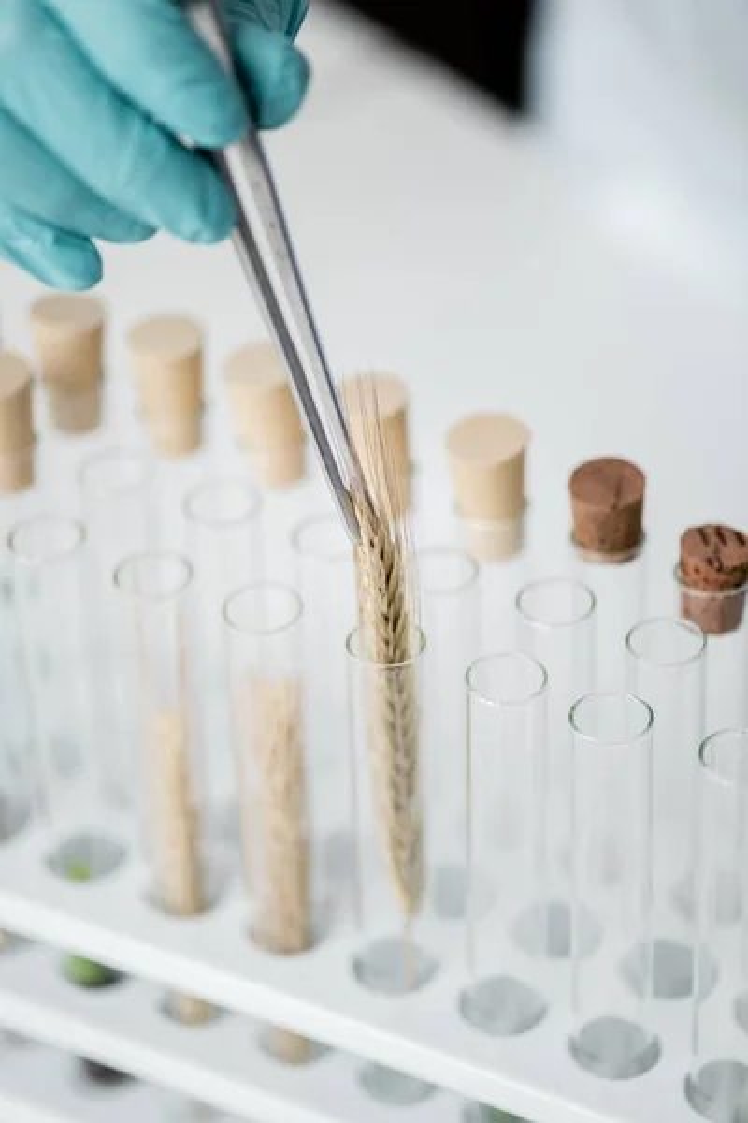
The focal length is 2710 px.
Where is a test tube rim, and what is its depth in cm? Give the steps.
Location: (618, 740)
Opposite edges: (569, 719), (653, 721)
Apparent span = √((653 - 569)² + (721 - 719)²) = 84 px
Actual span ≈ 1.6 cm
Depth = focal length × actual span / apparent span = 2710 × 1.6 / 84 = 51.6 cm
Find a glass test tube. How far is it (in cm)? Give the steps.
Location: (273, 781)
Opposite edges: (258, 583), (292, 1062)
Apparent span = √((292 - 258)² + (1062 - 583)²) = 480 px
Actual span ≈ 10.1 cm
Depth = focal length × actual span / apparent span = 2710 × 10.1 / 480 = 57.0 cm
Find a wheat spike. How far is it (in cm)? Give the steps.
Location: (401, 676)
Opposite edges: (374, 403), (408, 919)
Apparent span = √((408 - 374)² + (919 - 403)²) = 517 px
Actual span ≈ 10.3 cm
Depth = focal length × actual span / apparent span = 2710 × 10.3 / 517 = 54.0 cm
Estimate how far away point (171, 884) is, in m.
0.586
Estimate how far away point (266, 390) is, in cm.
60.8
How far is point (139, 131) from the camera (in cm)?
52.2
